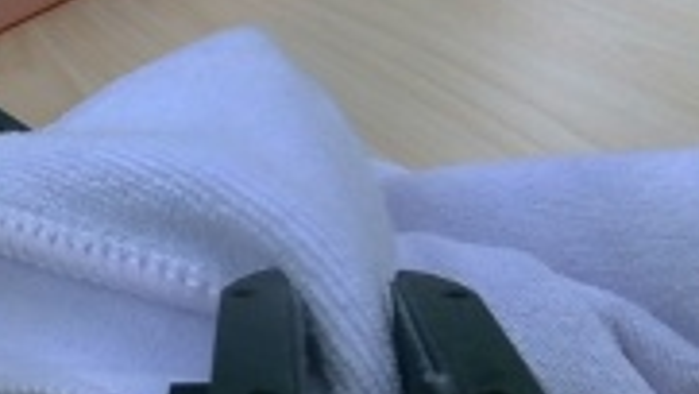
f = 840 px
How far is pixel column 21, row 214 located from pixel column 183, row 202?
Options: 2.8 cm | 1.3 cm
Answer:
2.8 cm
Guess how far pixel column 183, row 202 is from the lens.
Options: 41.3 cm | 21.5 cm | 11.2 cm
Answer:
11.2 cm
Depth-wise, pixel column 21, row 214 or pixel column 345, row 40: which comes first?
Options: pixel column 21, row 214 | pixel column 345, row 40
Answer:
pixel column 21, row 214
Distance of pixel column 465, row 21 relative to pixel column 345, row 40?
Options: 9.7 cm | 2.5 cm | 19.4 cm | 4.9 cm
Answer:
4.9 cm
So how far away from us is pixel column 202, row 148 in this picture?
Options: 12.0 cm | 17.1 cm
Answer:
12.0 cm
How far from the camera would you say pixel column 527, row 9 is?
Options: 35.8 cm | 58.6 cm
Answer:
35.8 cm
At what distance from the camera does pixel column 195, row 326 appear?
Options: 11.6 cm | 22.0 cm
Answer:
11.6 cm
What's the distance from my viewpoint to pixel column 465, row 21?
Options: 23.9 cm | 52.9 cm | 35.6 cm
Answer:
35.6 cm
